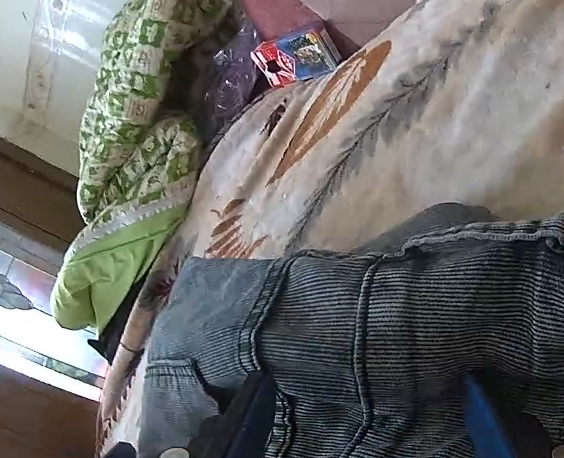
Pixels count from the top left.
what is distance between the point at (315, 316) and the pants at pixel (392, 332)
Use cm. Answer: Around 3.0 cm.
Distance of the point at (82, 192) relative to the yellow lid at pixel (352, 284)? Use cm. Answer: No yellow lid in view.
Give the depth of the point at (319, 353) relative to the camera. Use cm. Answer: Around 12.9 cm.
